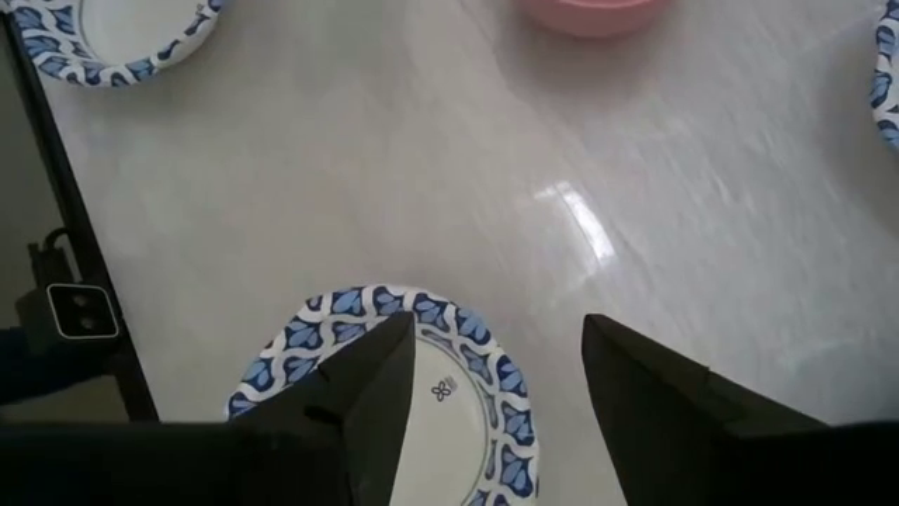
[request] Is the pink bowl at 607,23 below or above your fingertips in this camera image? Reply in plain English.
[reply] The pink bowl at 607,23 appears above the fingertips in the camera image.
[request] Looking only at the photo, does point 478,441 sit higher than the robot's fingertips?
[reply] No.
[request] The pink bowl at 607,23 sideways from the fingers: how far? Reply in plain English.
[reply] The TCP must translate sideways to align with the pink bowl at 607,23, by 92 millimetres right.
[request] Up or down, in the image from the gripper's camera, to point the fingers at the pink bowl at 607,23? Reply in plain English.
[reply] In this camera frame, the fingers aim at the pink bowl at 607,23 once they move up.
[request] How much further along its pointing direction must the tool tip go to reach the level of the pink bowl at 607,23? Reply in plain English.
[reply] Counting only the direction the gripper points, the pink bowl at 607,23 is ahead of the jaw tips by 239 millimetres.
